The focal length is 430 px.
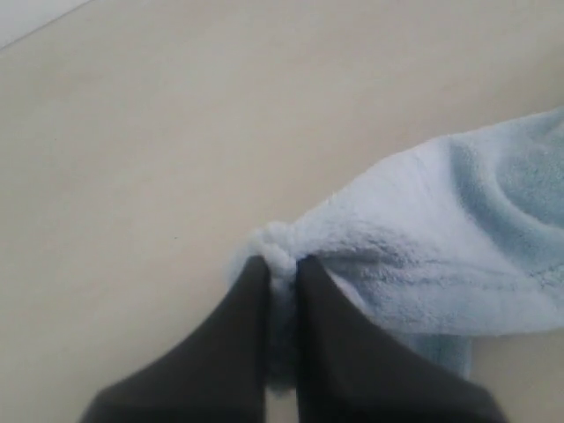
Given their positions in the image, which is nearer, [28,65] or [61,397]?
[61,397]

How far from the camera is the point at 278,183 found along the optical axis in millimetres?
322

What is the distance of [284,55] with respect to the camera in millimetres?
368

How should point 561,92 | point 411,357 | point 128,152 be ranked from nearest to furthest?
1. point 411,357
2. point 561,92
3. point 128,152

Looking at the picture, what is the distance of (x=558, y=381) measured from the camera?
23.5 centimetres

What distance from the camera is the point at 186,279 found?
31.0cm

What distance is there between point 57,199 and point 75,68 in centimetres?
14.0

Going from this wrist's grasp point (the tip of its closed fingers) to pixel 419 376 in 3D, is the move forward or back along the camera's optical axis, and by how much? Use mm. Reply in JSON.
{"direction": "back", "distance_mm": 59}

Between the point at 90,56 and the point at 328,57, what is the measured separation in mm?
237

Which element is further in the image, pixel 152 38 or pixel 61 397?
pixel 152 38

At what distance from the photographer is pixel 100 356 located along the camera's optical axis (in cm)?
30.4

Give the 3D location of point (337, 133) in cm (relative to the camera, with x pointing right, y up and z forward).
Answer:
(4.3, 4.4, 32.6)

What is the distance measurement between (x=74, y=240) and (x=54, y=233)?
0.022 m

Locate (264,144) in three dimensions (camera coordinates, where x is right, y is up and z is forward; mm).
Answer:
(-12, 37, 338)

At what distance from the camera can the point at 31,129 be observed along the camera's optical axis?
408mm

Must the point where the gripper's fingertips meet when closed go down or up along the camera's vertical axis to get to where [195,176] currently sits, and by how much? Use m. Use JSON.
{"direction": "up", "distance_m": 0.044}

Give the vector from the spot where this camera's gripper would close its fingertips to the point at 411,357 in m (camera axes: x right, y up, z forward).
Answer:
(0.019, 0.006, -0.051)

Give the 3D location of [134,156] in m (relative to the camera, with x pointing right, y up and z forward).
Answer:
(-0.123, 0.030, 0.366)

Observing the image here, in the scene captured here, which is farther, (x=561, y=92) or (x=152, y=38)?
(x=152, y=38)

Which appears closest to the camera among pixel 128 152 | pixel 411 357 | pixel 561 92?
pixel 411 357

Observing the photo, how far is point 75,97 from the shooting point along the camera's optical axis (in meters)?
0.410

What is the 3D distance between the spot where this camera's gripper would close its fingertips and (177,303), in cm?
20.5

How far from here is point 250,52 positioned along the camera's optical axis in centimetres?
37.9

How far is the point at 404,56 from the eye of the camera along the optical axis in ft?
1.107

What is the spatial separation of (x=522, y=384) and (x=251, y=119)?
252 mm

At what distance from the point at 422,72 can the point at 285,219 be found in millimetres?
151

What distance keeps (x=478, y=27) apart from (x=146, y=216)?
11.46 inches
